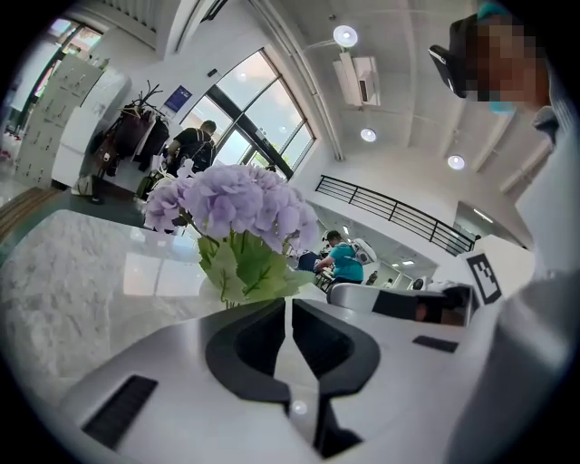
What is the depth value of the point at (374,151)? Depth: 482.1cm.
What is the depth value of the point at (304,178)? Depth: 508.0cm.
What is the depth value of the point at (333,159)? Depth: 580.9cm.
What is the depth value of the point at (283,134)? Depth: 392.7cm.
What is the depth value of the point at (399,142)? Depth: 404.2cm.
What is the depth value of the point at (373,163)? Depth: 479.2cm.
